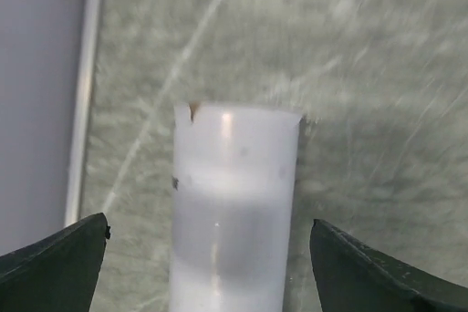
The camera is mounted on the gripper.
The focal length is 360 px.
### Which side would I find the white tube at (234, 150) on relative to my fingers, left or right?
right

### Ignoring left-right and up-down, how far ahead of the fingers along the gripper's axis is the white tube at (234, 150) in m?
0.037

